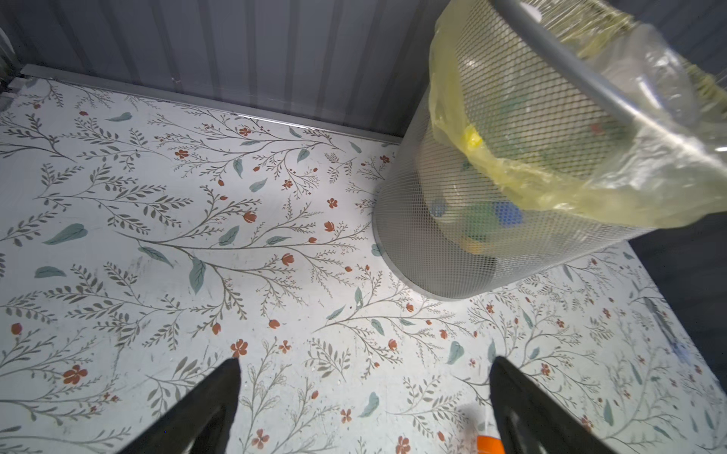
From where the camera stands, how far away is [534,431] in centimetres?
7.1

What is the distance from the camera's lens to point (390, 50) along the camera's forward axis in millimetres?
404

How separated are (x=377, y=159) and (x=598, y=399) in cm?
48.1

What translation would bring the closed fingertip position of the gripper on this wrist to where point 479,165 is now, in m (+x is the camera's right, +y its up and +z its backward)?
(0.082, 0.091, -0.085)

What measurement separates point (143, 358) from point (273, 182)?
0.763 ft

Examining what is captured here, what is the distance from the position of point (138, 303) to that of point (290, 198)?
0.651 feet

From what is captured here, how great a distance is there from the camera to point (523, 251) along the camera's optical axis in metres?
0.239

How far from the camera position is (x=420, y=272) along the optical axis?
1.048ft

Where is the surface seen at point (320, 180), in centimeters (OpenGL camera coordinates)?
(-6.8, 6.8, -40.1)

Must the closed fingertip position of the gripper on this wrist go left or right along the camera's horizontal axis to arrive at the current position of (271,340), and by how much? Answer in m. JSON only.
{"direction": "left", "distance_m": 0.099}

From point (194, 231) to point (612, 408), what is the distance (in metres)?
0.618

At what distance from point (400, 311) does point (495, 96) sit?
0.842 ft

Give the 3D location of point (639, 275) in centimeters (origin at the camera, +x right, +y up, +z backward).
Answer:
(59.6, -9.8, -54.7)

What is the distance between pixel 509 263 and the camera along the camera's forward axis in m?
0.260

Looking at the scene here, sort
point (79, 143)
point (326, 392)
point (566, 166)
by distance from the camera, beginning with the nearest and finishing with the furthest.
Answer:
point (566, 166) → point (326, 392) → point (79, 143)

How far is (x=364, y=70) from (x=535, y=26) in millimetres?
340

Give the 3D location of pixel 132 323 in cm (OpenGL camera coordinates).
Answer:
(-22.3, -8.8, -24.6)

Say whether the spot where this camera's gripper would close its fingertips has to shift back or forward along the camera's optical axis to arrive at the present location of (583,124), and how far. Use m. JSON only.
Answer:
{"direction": "forward", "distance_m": 0.039}

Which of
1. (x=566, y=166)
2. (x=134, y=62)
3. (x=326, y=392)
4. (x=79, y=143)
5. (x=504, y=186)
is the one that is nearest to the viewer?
(x=566, y=166)

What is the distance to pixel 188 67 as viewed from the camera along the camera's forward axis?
0.392m

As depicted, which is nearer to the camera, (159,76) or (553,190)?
(553,190)

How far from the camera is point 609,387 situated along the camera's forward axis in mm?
385

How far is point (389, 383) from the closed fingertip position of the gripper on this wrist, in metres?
0.232

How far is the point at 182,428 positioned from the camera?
66 millimetres

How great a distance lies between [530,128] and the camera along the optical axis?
0.155 metres

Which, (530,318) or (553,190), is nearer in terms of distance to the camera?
(553,190)

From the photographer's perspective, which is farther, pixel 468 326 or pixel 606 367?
pixel 606 367
